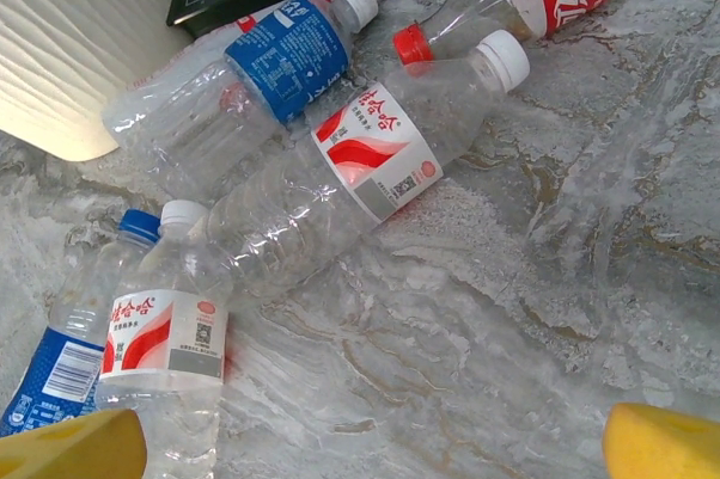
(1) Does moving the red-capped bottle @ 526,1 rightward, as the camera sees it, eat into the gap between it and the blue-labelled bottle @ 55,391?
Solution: No.
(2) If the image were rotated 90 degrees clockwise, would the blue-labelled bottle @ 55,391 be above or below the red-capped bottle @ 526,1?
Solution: Above.
